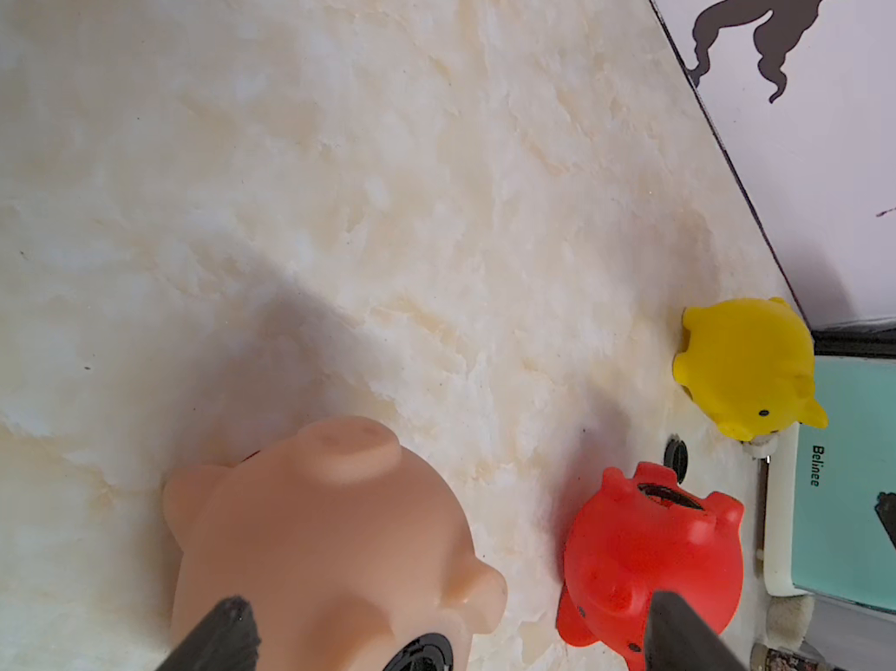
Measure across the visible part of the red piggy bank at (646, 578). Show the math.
Real size ≈ 10.3 cm
Edges: (606, 644), (697, 498)
Apparent size = √((697 − 606)² + (644 − 498)²) = 172 px
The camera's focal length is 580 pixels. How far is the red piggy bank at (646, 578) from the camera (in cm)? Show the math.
Distance from the camera = focal length × real size / apparent size = 580 × 10.3 / 172 = 34.7 cm
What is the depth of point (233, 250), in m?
0.242
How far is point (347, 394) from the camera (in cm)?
28.2
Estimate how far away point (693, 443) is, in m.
0.568
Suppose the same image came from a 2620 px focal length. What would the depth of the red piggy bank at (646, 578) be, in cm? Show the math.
Distance from the camera = focal length × real size / apparent size = 2620 × 10.3 / 172 = 156.9 cm
